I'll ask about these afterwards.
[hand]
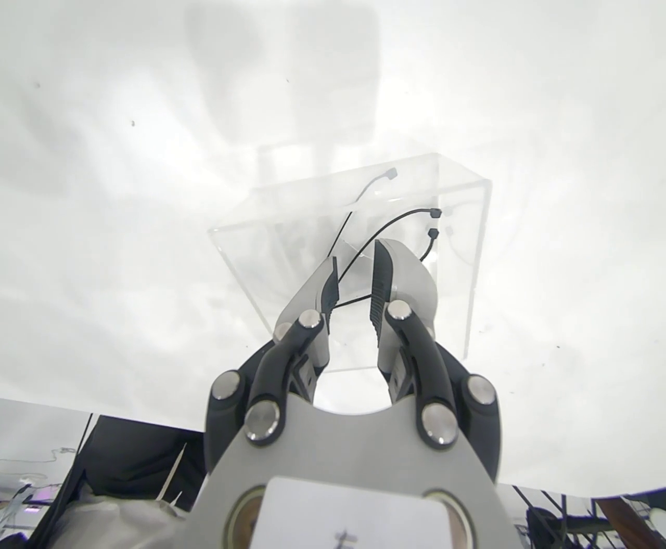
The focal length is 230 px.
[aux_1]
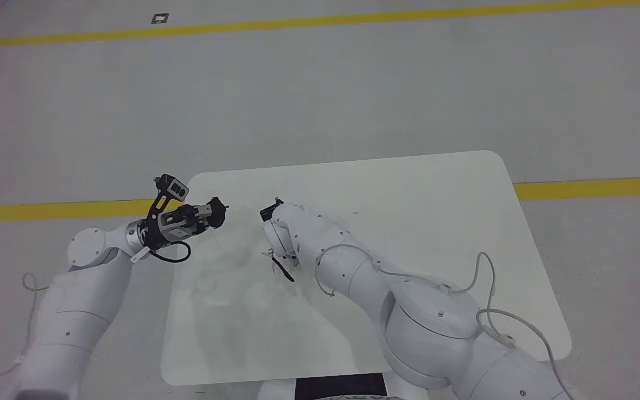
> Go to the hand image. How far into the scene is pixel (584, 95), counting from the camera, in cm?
approx. 9.2cm
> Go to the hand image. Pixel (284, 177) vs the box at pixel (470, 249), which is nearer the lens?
pixel (284, 177)
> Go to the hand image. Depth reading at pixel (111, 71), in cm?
approx. 8.8cm
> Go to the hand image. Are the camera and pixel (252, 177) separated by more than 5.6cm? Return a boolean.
true
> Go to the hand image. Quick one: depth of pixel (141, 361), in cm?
approx. 19.3cm
